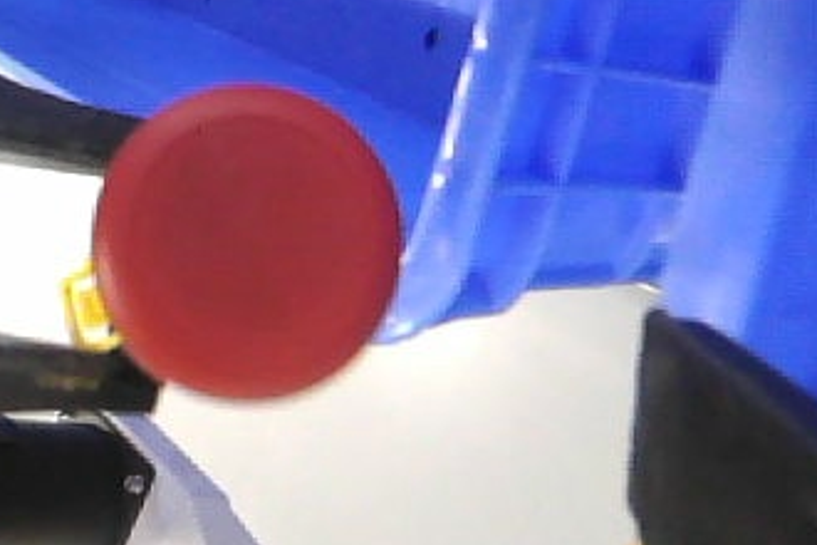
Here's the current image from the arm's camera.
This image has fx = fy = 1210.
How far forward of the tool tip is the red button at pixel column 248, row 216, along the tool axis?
About 2.5 cm.
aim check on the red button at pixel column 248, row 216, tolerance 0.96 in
yep
